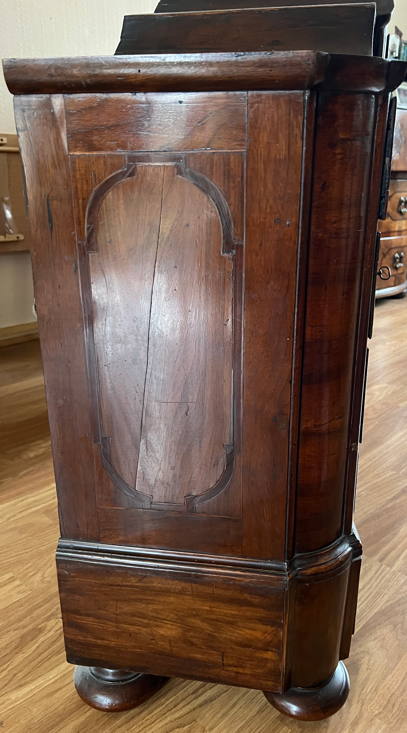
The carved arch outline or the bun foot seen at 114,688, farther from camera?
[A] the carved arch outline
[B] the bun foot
B
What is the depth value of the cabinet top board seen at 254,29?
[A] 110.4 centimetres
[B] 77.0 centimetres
A
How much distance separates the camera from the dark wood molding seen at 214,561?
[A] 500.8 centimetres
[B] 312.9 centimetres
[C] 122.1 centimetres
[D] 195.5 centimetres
C
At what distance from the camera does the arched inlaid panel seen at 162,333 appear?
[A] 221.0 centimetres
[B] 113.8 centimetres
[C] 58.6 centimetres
B
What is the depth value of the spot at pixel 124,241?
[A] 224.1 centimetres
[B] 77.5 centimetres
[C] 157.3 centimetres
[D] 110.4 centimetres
D
